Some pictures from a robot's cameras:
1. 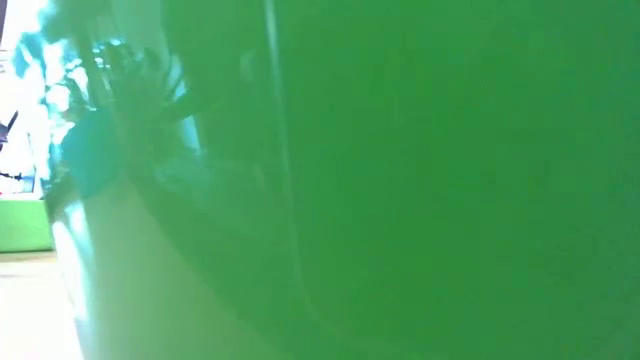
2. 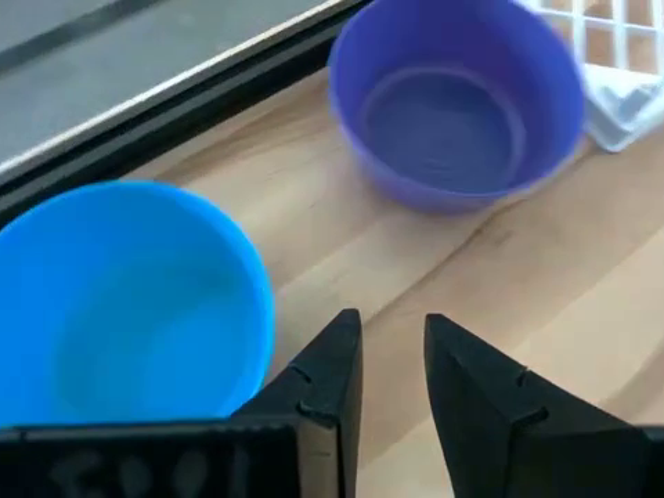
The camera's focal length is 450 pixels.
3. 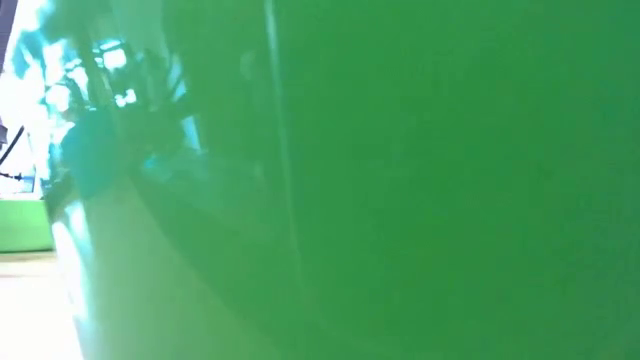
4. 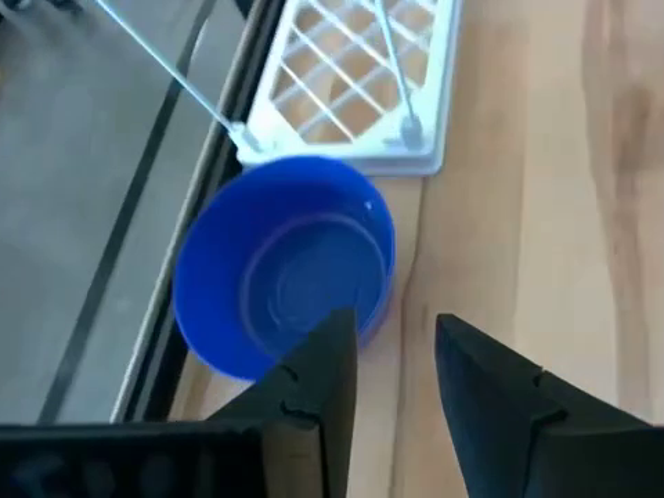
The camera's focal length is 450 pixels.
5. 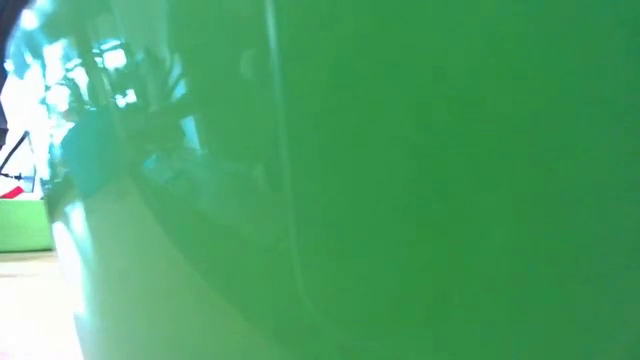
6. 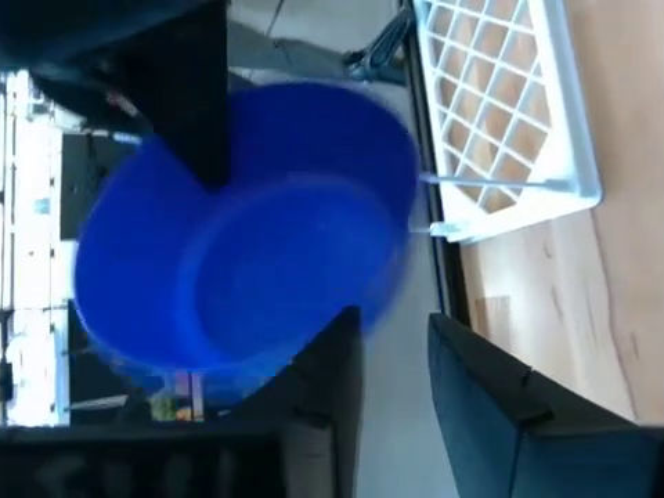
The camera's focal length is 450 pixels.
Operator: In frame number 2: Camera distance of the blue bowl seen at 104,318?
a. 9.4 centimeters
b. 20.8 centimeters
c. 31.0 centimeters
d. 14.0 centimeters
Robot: b. 20.8 centimeters
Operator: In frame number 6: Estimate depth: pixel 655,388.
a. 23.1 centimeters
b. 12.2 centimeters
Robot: a. 23.1 centimeters
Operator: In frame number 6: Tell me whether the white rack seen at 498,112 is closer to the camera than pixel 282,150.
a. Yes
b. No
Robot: b. No
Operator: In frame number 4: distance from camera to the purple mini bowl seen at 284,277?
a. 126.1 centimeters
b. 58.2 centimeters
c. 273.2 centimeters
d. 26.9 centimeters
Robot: d. 26.9 centimeters
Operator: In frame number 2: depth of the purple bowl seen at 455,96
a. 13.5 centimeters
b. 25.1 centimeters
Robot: b. 25.1 centimeters
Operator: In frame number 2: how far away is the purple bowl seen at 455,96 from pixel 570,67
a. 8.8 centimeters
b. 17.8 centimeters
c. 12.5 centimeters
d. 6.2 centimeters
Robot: d. 6.2 centimeters
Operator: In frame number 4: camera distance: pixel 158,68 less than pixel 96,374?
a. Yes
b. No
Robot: b. No
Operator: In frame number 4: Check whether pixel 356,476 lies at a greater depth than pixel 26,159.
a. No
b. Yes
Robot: a. No
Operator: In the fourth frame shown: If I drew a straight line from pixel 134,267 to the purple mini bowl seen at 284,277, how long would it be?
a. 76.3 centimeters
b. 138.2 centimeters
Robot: b. 138.2 centimeters
